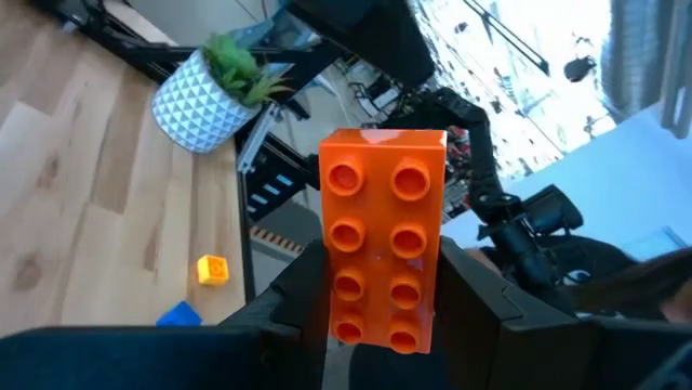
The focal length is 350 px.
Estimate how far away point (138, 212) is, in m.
0.429
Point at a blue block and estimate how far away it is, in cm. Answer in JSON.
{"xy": [181, 315], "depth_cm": 36.7}
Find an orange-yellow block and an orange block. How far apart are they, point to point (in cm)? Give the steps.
Orange-yellow block: at (212, 265), depth ≈ 45.2 cm
Orange block: at (381, 164), depth ≈ 8.6 cm
Offset across the image ≈ 20.8 cm
Depth offset = 45.2 - 8.6 = 36.6 cm
Total distance = sqrt(offset across the image^2 + depth offset^2) = sqrt(20.8^2 + 36.6^2) = 42.1 cm
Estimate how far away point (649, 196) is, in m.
2.857
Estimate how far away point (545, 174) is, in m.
3.404
